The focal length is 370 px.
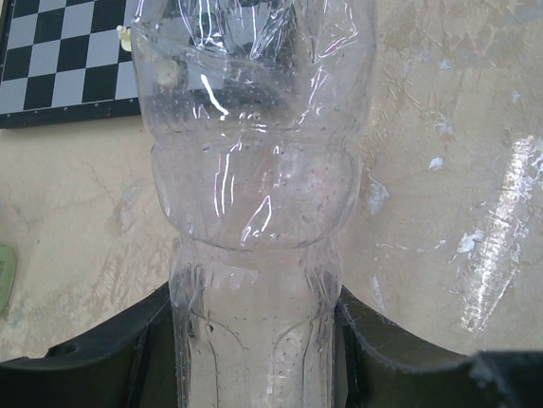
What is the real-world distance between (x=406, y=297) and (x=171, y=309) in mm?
195

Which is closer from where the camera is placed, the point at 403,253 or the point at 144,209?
the point at 403,253

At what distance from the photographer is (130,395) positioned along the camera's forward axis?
71mm

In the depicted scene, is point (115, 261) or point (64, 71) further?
point (64, 71)

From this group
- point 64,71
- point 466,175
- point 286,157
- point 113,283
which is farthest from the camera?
point 64,71

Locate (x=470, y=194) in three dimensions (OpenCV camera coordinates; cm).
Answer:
(13.7, -0.6, 25.1)

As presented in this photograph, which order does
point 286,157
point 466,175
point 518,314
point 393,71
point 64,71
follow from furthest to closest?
1. point 64,71
2. point 393,71
3. point 466,175
4. point 518,314
5. point 286,157

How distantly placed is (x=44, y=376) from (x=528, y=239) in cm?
27.3

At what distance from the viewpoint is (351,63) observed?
0.087 metres

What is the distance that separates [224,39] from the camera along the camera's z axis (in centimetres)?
8.3

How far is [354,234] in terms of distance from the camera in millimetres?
268

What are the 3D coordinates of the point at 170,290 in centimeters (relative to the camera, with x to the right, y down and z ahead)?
(-3.0, 2.6, 10.9)

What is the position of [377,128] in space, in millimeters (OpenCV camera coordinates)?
(80, -57, 279)

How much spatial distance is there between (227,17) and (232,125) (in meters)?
0.025

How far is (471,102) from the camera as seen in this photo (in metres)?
0.263

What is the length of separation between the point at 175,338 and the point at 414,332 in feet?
0.637

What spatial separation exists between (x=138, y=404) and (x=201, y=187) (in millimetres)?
47

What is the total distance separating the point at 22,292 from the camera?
1.135ft

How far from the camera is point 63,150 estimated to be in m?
0.365

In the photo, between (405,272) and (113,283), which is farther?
(113,283)

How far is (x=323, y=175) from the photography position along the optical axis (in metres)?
0.084

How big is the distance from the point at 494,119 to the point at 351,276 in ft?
0.492

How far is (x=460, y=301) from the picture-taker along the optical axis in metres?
0.240
